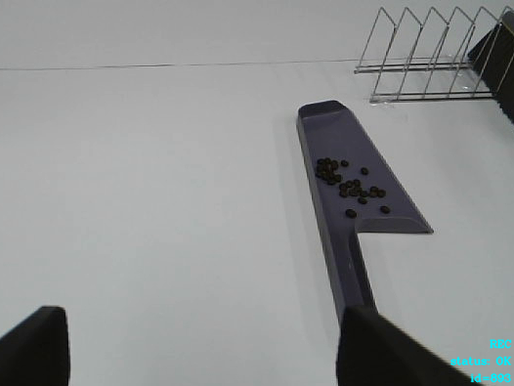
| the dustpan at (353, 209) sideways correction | Right by 15.9 cm. |
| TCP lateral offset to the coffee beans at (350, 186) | Right by 16.3 cm. |
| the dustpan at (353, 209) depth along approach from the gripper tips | 36.3 cm. |
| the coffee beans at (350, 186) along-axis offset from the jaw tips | 39.2 cm. |
